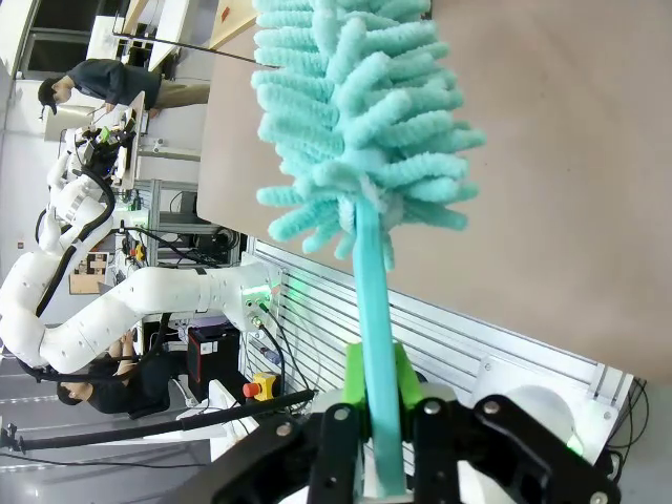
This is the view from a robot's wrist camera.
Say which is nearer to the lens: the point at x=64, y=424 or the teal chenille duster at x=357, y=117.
the teal chenille duster at x=357, y=117
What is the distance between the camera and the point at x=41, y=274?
approx. 0.740 m
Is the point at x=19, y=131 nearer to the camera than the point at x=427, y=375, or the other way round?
the point at x=427, y=375
